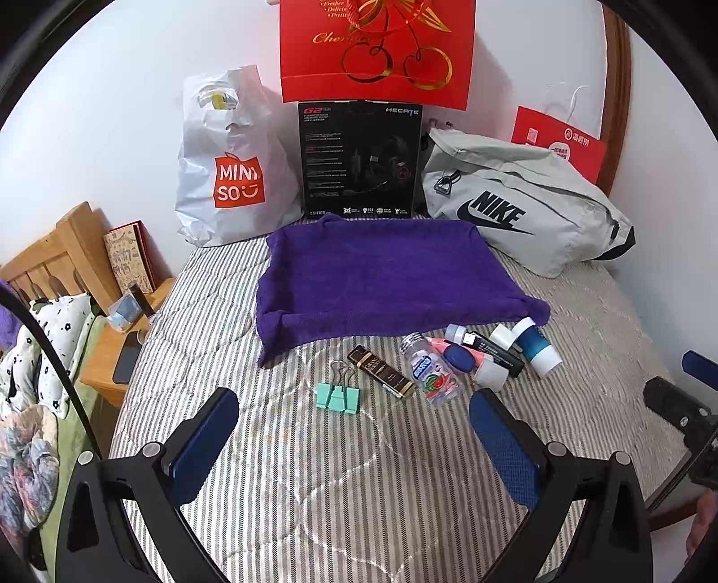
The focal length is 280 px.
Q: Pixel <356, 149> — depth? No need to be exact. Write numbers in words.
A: four hundred nine millimetres
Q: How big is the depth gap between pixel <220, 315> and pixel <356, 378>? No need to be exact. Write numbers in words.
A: sixty-two millimetres
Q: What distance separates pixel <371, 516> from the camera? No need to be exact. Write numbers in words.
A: one hundred eighty-five millimetres
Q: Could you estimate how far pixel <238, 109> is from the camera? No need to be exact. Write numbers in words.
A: two hundred sixty-five millimetres
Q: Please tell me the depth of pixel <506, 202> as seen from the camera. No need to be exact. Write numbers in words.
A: three hundred seventy-nine millimetres
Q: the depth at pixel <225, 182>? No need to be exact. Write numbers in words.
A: three hundred fifty-nine millimetres
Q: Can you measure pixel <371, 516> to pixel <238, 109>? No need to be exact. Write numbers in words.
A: four hundred seventy-five millimetres
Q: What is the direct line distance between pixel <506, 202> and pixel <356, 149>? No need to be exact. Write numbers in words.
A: two hundred sixty-six millimetres
